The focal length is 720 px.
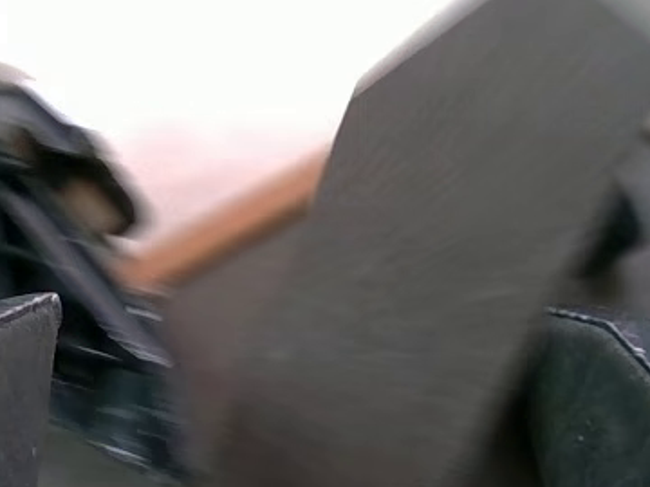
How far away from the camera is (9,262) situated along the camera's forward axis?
0.136 metres

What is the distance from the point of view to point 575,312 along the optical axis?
9.2 centimetres

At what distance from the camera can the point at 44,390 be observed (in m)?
0.089

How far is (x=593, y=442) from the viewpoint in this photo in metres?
0.086

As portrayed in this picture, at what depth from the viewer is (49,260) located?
13.3 cm

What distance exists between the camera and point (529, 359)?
10.6 centimetres

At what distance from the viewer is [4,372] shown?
7.2cm

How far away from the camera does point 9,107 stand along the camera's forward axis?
0.500 feet
